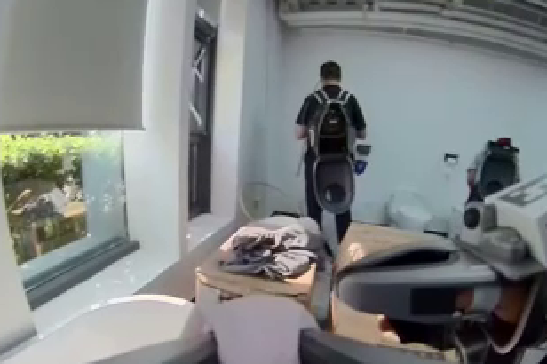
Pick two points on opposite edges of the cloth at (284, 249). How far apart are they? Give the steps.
Physical size ≈ 39.7 cm
Edges: (231, 249), (315, 249)
Apparent size = 315 - 231 = 84 px
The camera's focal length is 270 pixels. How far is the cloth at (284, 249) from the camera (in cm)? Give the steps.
Depth = focal length · physical size / apparent size = 270 · 39.7 / 84 = 127.6 cm
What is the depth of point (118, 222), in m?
1.405
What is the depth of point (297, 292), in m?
0.970
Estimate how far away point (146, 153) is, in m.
1.288
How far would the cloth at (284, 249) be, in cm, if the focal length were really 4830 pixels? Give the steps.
Depth = focal length · physical size / apparent size = 4830 · 39.7 / 84 = 2282.8 cm
